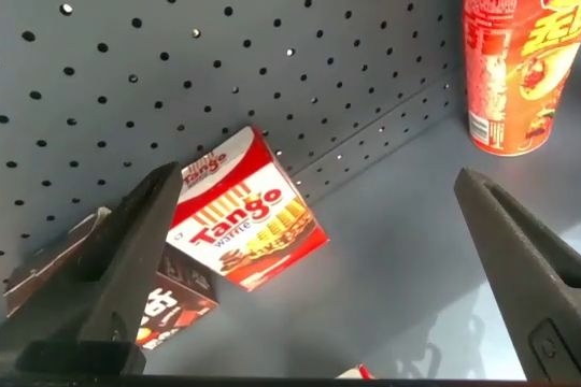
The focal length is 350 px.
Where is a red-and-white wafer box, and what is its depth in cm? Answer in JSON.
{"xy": [245, 229], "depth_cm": 28.9}
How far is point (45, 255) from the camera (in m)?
0.265
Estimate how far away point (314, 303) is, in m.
0.323
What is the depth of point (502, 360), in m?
0.252
